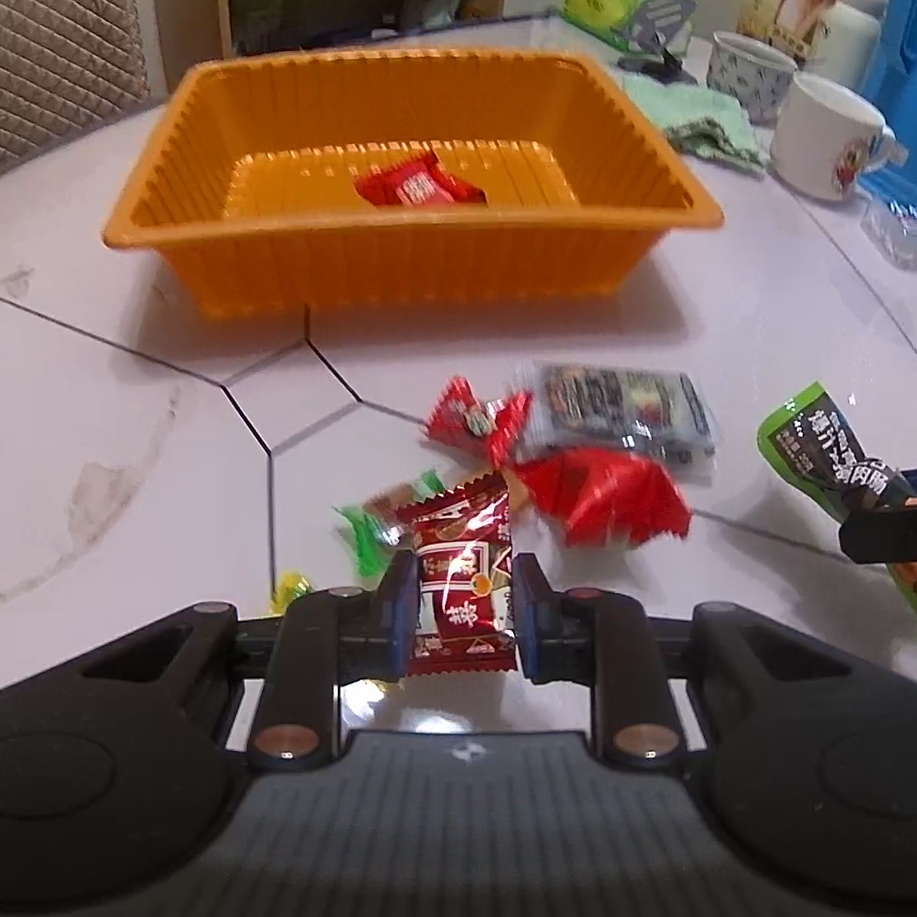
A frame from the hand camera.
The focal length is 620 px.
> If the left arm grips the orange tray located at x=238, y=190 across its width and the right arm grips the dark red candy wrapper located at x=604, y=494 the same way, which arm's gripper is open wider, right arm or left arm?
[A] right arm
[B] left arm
B
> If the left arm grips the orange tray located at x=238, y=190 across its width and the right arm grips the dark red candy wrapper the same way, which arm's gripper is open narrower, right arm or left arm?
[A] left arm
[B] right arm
B
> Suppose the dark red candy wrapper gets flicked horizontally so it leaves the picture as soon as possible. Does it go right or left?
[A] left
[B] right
B
